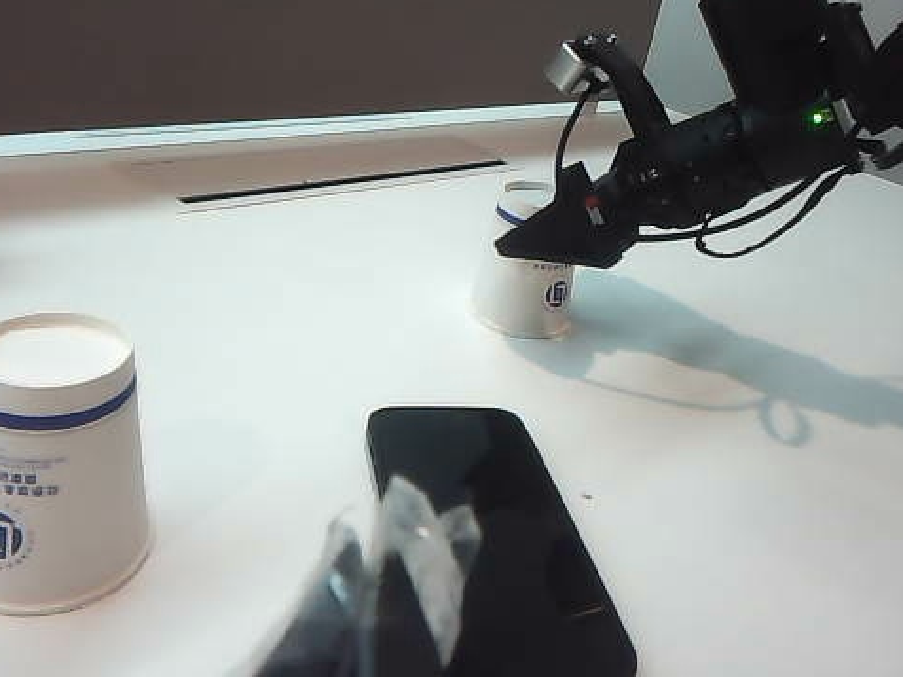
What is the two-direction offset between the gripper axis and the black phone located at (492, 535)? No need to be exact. Right: 25 mm and down: 207 mm.
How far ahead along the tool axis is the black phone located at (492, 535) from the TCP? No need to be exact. About 186 mm.
